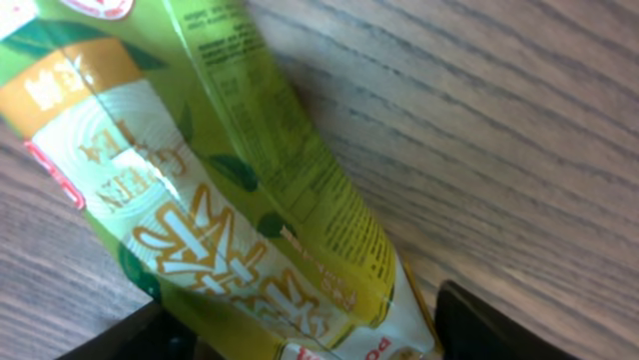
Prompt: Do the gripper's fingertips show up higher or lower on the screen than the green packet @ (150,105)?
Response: lower

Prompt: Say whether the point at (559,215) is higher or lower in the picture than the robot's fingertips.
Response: higher

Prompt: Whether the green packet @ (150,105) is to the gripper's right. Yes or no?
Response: no

